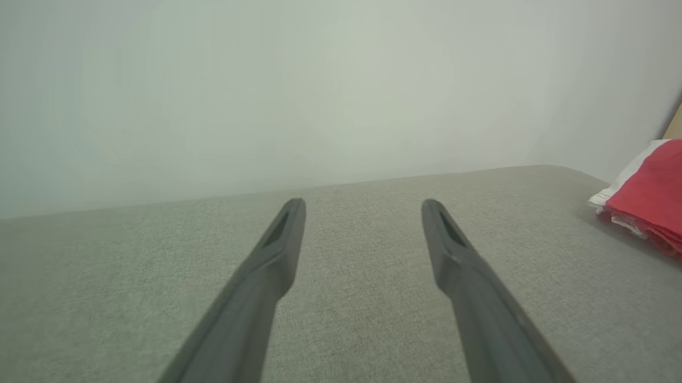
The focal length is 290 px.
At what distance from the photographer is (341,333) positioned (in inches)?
6.86

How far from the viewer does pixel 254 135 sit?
0.487 metres

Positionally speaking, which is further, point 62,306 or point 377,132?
point 377,132

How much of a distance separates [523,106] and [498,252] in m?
0.556

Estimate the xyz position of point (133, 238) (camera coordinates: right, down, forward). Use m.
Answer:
(-0.173, 0.040, 0.245)

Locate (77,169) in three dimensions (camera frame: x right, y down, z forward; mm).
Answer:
(-379, -32, 421)

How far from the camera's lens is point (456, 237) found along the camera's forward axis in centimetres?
8.8

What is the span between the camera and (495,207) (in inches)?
13.35

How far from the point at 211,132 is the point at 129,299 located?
32.7 cm

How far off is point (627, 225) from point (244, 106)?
0.531m

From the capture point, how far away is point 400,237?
0.269 meters

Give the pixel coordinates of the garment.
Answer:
(676, 201)

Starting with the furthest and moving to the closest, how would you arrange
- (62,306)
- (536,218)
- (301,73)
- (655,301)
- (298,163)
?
1. (298,163)
2. (301,73)
3. (536,218)
4. (655,301)
5. (62,306)

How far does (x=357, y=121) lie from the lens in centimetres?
53.9

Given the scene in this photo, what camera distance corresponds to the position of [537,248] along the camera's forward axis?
0.873ft

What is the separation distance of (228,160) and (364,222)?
0.300 metres

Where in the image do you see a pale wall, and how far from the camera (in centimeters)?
(268, 80), 45.7 centimeters

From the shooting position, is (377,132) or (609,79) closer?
(377,132)

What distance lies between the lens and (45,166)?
15.97 inches
